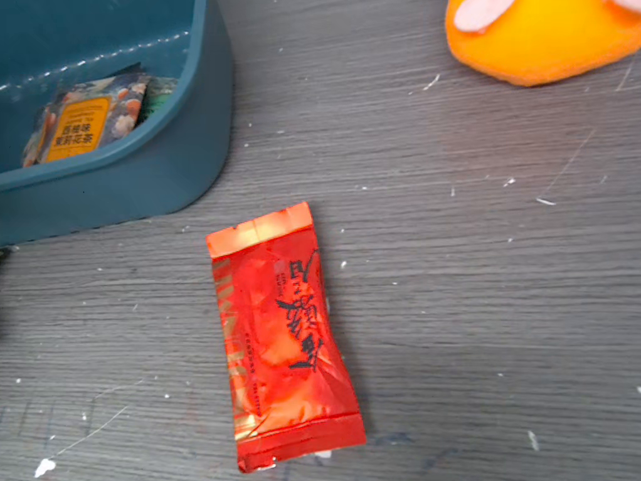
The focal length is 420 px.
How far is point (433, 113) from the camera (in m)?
0.22
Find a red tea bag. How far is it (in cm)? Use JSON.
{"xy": [282, 336], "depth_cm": 18.2}
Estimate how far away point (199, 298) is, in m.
0.21
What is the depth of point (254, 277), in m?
0.20
